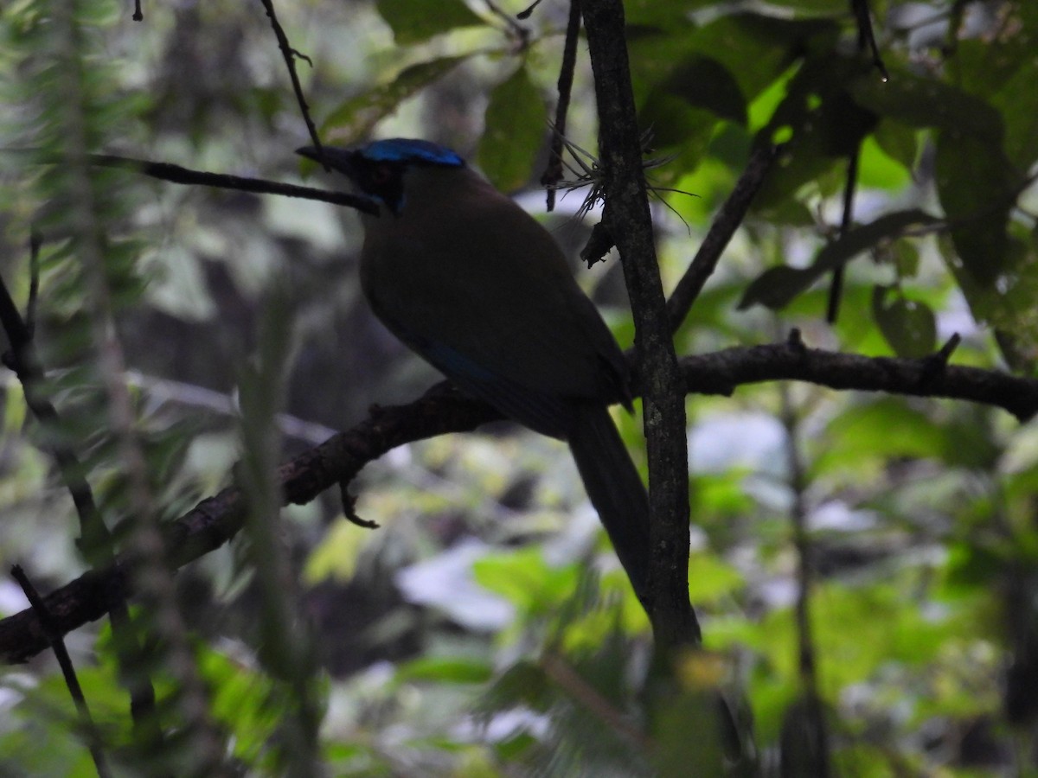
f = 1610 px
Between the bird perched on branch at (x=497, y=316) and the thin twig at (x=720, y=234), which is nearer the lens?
The thin twig is closer.

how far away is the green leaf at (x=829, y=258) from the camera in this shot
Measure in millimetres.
About 561 mm.

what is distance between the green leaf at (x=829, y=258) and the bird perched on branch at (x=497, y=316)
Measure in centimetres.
Roughly 22.7 cm in a straight line.

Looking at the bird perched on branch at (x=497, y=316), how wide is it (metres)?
0.079 m, roughly.

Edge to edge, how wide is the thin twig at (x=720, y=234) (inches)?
Something like 0.3 in.

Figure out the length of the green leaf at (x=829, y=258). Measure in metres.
Roughly 0.073 m.

